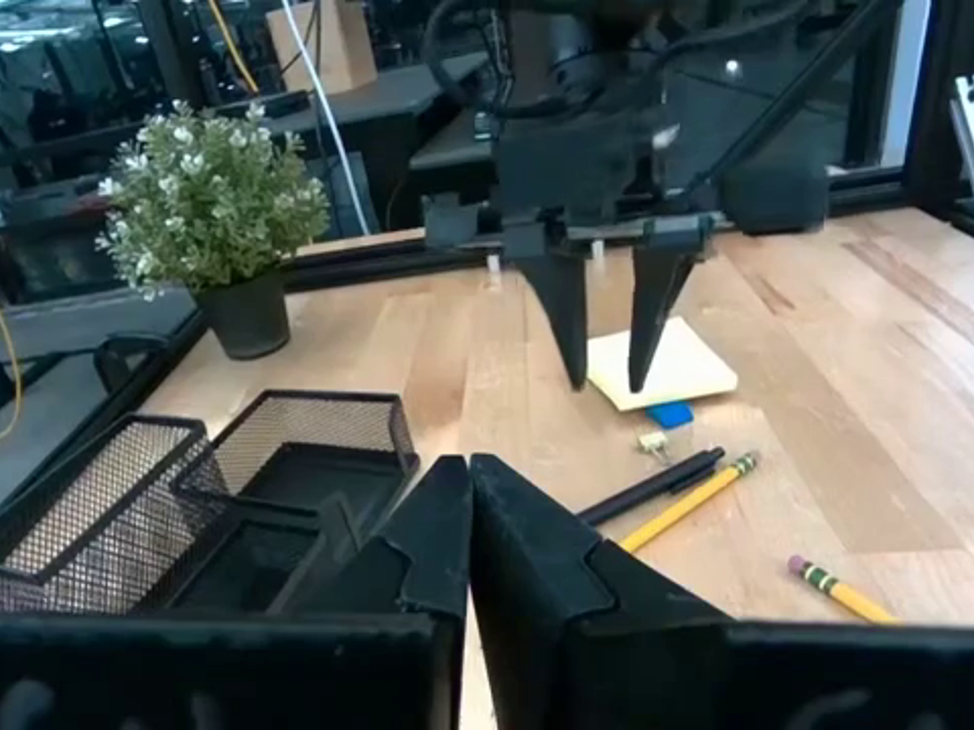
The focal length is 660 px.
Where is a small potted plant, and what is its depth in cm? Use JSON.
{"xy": [214, 195], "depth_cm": 50.0}
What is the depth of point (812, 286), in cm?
51.8
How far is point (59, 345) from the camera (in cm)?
312.7
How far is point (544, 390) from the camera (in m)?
0.465
